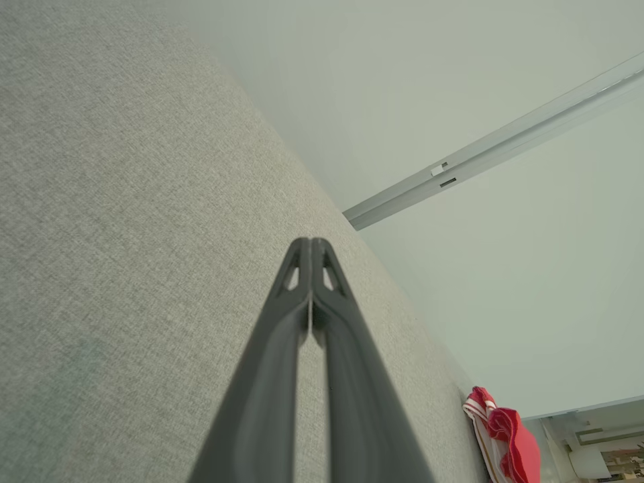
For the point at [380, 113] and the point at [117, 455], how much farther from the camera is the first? About 52.5 cm.
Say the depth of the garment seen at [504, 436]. About 46.8 cm.
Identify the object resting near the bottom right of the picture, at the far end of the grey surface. A red and white cloth item
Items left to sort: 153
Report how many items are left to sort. 153 items
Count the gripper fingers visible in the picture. Two fingers
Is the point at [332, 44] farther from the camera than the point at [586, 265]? No.
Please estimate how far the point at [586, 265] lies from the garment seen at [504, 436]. About 57.1 cm.
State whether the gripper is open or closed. The gripper is closed.
